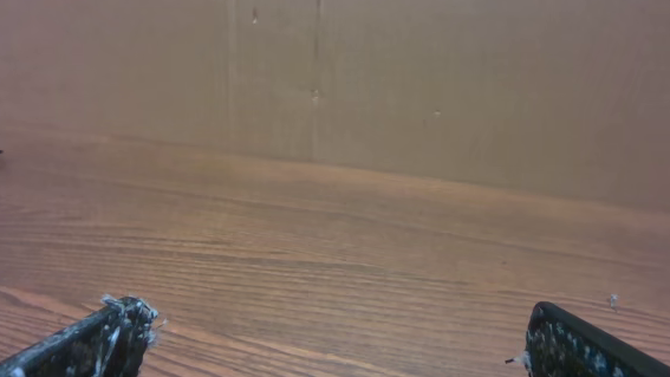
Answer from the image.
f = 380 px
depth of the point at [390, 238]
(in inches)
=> That's 18.3 in.
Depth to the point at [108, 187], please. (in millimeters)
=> Roughly 535 mm from the viewpoint.
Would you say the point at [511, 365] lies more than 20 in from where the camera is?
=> No.
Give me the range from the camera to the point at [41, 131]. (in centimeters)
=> I'd estimate 71.4 cm.
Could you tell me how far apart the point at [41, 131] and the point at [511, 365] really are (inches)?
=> Best guess: 32.9 in.
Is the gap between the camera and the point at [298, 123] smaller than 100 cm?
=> Yes.
